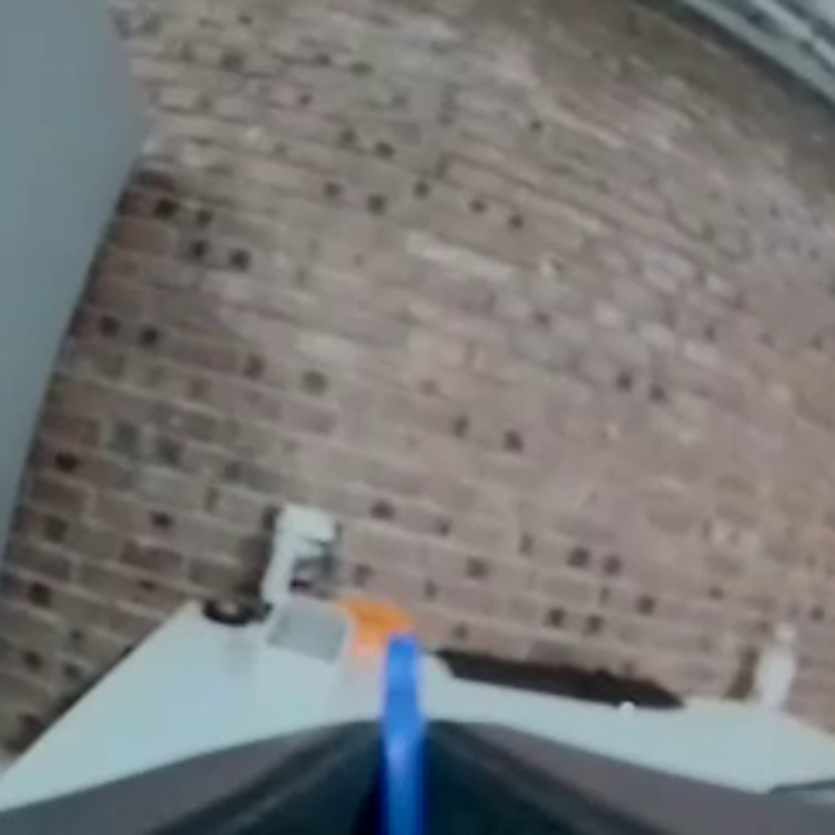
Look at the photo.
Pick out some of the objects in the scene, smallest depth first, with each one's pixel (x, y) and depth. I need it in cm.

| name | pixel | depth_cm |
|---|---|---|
| orange object | [373, 625] | 74.7 |
| white bottle | [775, 673] | 87.4 |

